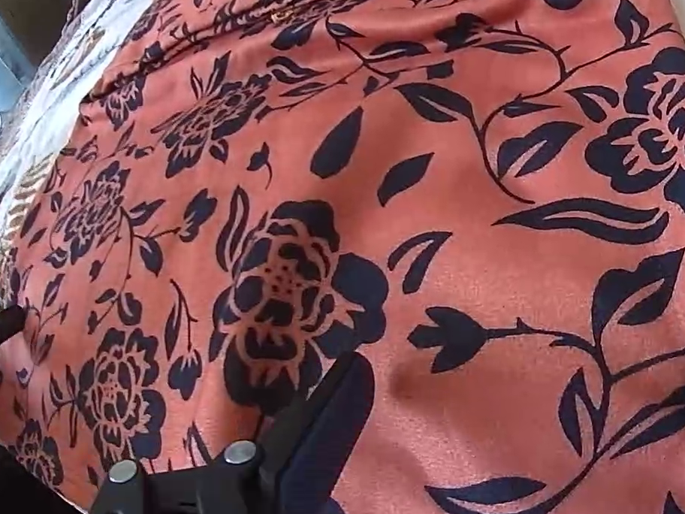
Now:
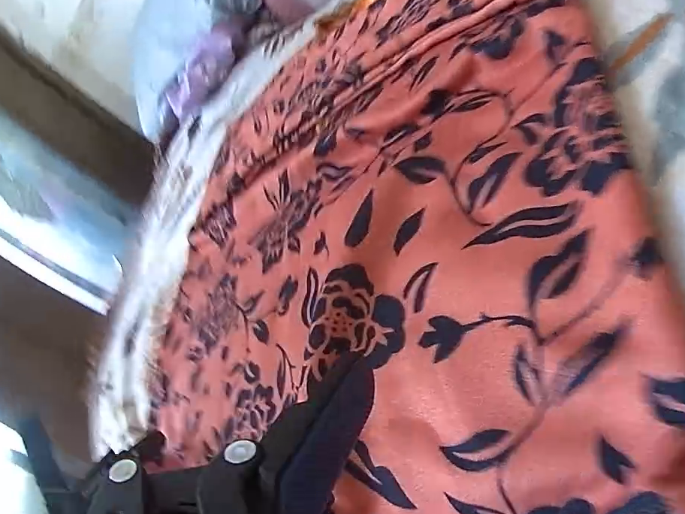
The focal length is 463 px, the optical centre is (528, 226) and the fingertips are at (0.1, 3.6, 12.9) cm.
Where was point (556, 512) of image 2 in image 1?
out of view
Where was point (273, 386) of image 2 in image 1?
[159, 338]
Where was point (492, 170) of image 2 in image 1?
[538, 135]
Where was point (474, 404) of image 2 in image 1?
[491, 439]
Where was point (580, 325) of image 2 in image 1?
[660, 366]
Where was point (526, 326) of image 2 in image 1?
[585, 351]
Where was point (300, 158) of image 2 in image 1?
[248, 45]
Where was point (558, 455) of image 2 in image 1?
out of view
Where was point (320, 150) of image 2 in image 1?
[283, 41]
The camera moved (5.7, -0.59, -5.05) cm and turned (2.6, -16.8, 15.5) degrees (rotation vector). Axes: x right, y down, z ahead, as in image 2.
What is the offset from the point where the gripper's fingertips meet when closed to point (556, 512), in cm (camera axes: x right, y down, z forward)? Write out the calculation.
Same point in image 1: out of view, so can't triangulate
Depth: about 11.9 cm
Right of the camera: about 0.8 cm
Down from the camera: about 8.5 cm
Offset = (right, down, depth) - fingertips = (0.8, 8.5, 11.9) - (0.1, 3.6, 12.9) = (0.7, 4.9, -1.0) cm
If I closed now, would that point be between the fingertips? no
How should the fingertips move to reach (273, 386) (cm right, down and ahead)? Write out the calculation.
Same point in image 1: (159, 338)
Lens distortion: too large to triangulate
Depth: about 21.6 cm
Right of the camera: about -14.1 cm
Down from the camera: about 8.8 cm
Offset = (right, down, depth) - fingertips = (-14.1, 8.8, 21.6) - (0.1, 3.6, 12.9) = (-14.2, 5.2, 8.7) cm
If I closed now, would that point be between the fingertips? no
